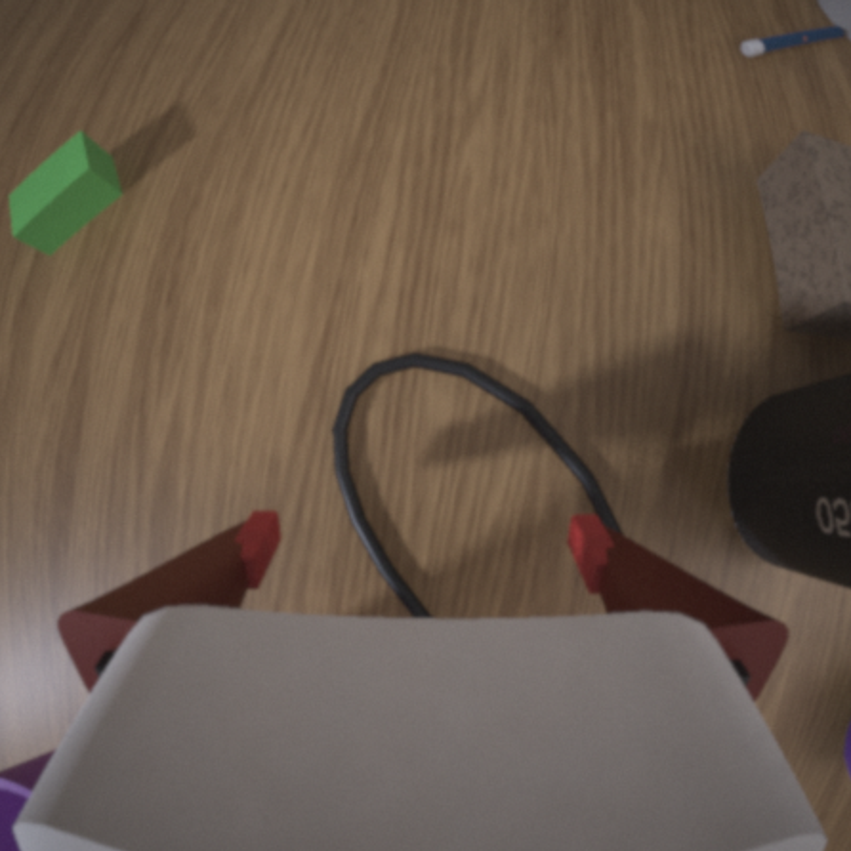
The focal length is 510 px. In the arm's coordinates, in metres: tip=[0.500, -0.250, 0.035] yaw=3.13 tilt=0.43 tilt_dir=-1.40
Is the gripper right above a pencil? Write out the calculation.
Pencil: pixel (790, 41)
Where the gripper would land: (431, 520)
Error right in the picture ≈ 0.189 m
Error up in the picture ≈ 0.240 m
Picture right, in the arm's axes = (cos(yaw), sin(yaw)) = (cos(3.13), sin(3.13)) = (-1.000, 0.012)
Picture up, in the arm's axes = (-sin(yaw), cos(yaw)) = (-0.012, -1.000)
Move = error right × picture right + error up × picture up = 0.189 × (-1.000, 0.012) + 0.240 × (-0.012, -1.000) = (-0.192, -0.238) m
Goal = tip + move = (0.500, -0.250) + (-0.192, -0.238) = (0.308, -0.488) m
Distance to move = √((-0.192)² + (-0.238)²) = 0.306 m
Lined up (within 0.02 m)? 0.306 ≥ 0.02, so no
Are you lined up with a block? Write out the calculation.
Block: pixel (63, 193)
Where the gripper would land: (431, 520)
Error right in the picture ≈ -0.159 m
Error up in the picture ≈ 0.134 m
Picture right, in the arm's axes = (cos(yaw), sin(yaw)) = (cos(3.13), sin(3.13)) = (-1.000, 0.012)
Picture up, in the arm's axes = (-sin(yaw), cos(yaw)) = (-0.012, -1.000)
Move = error right × picture right + error up × picture up = -0.159 × (-1.000, 0.012) + 0.134 × (-0.012, -1.000) = (0.157, -0.136) m
Goal = tip + move = (0.500, -0.250) + (0.157, -0.136) = (0.657, -0.386) m
Distance to move = √(0.157² + (-0.136)²) = 0.208 m
Lined up (within 0.02 m)? 0.208 ≥ 0.02, so no
